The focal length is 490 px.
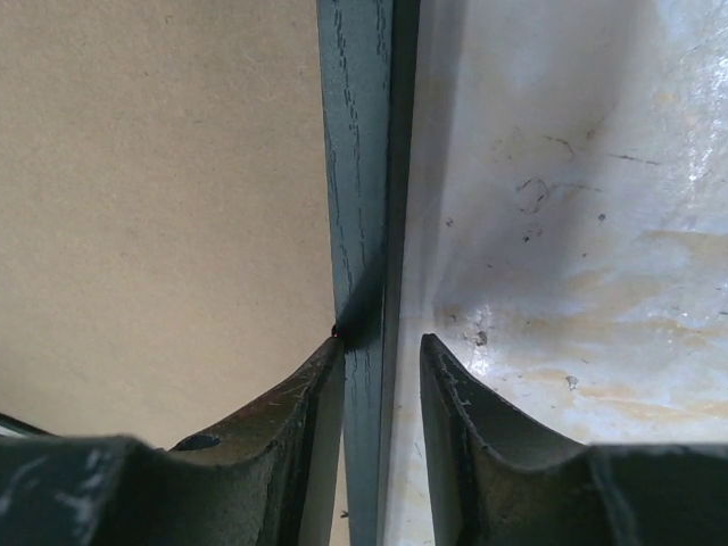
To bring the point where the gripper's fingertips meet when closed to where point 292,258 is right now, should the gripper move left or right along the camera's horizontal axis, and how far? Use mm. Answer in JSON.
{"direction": "left", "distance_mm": 27}

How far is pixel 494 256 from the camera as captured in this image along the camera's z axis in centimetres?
12.6

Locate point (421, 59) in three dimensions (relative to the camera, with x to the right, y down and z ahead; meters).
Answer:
(0.012, -0.044, 0.101)

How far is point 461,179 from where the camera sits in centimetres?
11.5

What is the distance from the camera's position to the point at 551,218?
113 millimetres

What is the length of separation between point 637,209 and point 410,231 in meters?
0.055

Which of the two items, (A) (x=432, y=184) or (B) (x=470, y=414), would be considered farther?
(A) (x=432, y=184)

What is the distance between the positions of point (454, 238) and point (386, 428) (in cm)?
9.2

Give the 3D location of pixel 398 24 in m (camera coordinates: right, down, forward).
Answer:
(0.007, -0.048, 0.094)

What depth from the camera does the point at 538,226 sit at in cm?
11.5

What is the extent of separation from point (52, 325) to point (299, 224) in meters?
0.183

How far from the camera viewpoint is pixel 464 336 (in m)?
0.149

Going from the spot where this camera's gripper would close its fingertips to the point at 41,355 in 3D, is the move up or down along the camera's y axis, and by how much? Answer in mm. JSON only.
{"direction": "down", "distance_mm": 25}

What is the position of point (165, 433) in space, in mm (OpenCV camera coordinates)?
(-118, 96, 300)

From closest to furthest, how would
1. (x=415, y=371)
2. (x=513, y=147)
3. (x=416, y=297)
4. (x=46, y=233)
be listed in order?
1. (x=513, y=147)
2. (x=416, y=297)
3. (x=415, y=371)
4. (x=46, y=233)

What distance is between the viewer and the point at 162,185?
0.156 meters

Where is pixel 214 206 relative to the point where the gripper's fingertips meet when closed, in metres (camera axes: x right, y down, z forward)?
(-0.051, -0.042, 0.004)

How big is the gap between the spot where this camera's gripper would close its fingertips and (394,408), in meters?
0.051

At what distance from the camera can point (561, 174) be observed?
0.105m

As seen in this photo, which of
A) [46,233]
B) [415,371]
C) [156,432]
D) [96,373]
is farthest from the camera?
[156,432]

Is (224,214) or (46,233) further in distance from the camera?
(46,233)

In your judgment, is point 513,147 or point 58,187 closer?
point 513,147

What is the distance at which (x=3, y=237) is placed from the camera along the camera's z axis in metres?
0.216

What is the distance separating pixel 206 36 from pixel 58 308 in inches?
7.09

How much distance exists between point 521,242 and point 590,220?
0.017 meters

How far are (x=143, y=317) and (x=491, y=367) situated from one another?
0.149 m

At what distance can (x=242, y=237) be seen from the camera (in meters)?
0.157
